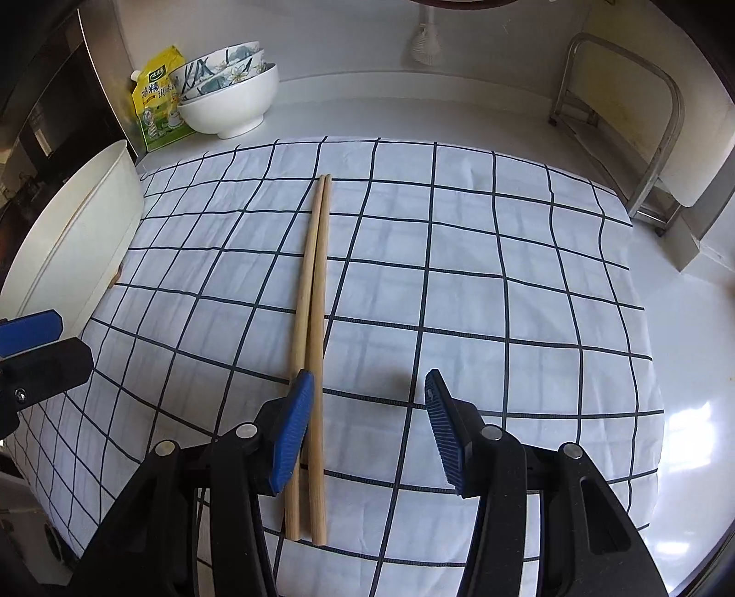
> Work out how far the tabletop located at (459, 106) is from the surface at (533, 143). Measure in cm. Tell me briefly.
The tabletop located at (459, 106) and the surface at (533, 143) sit about 11.4 centimetres from each other.
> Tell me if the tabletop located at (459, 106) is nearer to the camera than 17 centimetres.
No.
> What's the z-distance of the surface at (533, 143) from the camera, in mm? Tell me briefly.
The surface at (533, 143) is at a depth of 244 millimetres.
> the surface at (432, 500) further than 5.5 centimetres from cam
Yes.
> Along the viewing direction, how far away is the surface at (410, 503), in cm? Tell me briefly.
The distance from the camera to the surface at (410, 503) is 10.5 centimetres.
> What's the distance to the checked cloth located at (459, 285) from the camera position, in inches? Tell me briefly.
From the lens, the checked cloth located at (459, 285) is about 6.1 inches away.
